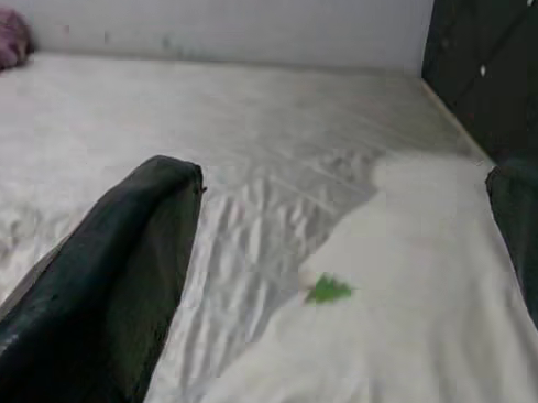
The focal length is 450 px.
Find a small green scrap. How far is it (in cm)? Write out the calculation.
Position in the image: (329, 290)
Opposite edges: (311, 288), (351, 288)
Size in pixels = 351 - 311 = 40 px
True size ~ 4.0 cm
Distance = focal length * true size / size in pixels = 450 * 4.0 / 40 = 45.0 cm
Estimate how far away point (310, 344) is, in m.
0.39
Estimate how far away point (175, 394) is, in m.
0.48
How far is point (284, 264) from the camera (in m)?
0.67
